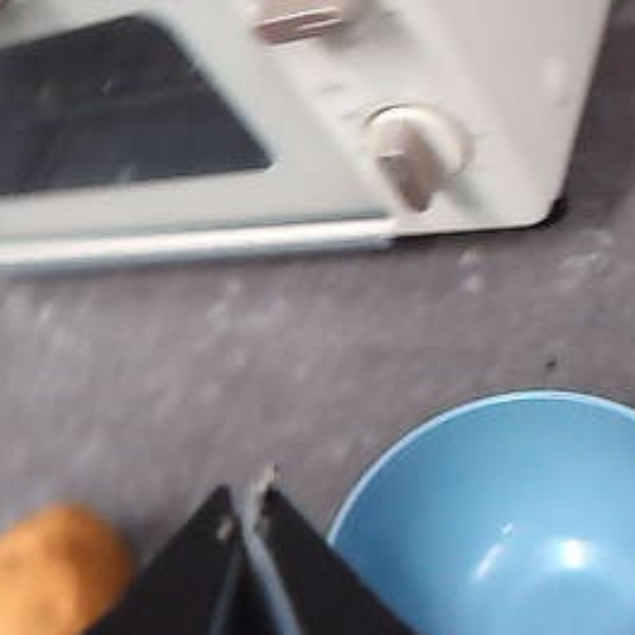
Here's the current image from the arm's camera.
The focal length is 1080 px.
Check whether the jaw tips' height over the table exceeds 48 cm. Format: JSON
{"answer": false}

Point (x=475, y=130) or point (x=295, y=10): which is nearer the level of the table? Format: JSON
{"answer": "point (x=475, y=130)"}

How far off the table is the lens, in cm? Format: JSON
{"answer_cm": 32.5}

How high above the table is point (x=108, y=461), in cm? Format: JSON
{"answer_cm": 0.0}

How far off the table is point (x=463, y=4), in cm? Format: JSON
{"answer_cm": 12.2}

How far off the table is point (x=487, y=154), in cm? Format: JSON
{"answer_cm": 6.8}

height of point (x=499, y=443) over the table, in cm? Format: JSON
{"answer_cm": 3.9}

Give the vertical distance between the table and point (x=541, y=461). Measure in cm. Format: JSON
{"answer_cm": 3.0}

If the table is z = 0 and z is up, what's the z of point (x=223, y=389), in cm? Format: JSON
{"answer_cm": 0.0}

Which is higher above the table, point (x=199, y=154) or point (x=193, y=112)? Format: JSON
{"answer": "point (x=193, y=112)"}

